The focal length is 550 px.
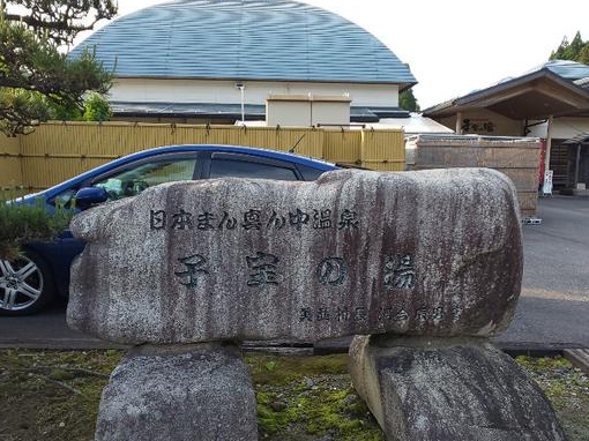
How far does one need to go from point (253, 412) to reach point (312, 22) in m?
24.4

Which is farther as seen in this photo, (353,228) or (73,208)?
(73,208)

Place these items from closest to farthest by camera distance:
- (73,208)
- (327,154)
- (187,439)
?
(187,439), (73,208), (327,154)

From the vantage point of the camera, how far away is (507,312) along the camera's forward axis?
123 inches

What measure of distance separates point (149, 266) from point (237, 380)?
0.76m

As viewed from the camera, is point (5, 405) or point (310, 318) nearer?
point (310, 318)

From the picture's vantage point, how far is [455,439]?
2772 millimetres

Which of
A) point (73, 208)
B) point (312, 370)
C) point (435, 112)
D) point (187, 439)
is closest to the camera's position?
point (187, 439)

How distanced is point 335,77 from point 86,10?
1759cm

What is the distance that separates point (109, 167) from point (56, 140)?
6.88 meters

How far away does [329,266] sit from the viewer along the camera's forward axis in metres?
2.92

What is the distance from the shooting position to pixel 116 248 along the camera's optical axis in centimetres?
282

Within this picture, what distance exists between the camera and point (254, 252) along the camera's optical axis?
9.47 ft

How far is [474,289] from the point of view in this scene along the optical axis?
3028 millimetres

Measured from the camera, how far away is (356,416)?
3.61 metres

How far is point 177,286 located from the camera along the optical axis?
2.83 metres

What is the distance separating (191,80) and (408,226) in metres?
19.0

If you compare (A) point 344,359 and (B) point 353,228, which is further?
(A) point 344,359

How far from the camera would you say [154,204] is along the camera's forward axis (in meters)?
2.85

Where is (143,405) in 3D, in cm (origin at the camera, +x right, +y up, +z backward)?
(-75, -93, -270)

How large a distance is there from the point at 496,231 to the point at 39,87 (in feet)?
10.4

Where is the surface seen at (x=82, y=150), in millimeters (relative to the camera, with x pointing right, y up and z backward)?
(-4445, 1450, -11721)

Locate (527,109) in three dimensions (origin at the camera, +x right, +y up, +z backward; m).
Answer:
(9.45, 4.49, -22.46)
